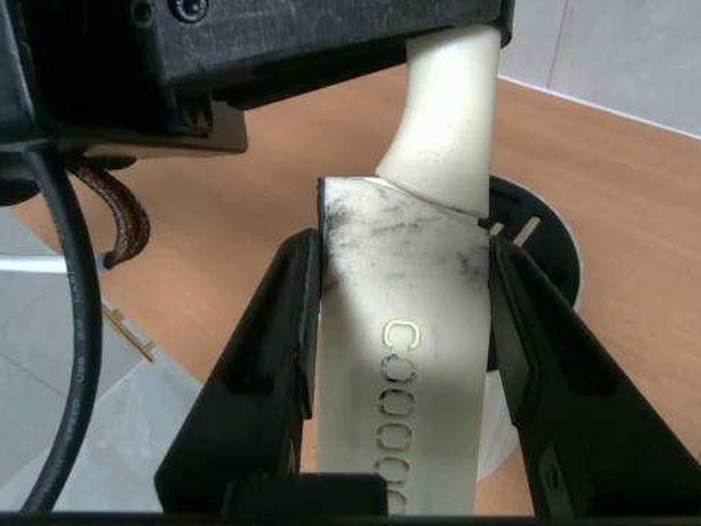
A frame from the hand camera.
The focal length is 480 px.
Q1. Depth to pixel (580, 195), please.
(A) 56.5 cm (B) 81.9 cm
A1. A

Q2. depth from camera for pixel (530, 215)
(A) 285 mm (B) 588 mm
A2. A

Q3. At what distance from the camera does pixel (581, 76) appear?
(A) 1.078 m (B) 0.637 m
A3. B

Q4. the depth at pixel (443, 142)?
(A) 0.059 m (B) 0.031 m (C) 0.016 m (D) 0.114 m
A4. D

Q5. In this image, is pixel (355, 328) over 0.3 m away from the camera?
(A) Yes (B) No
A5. B

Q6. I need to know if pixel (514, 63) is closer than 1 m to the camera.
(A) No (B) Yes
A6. B

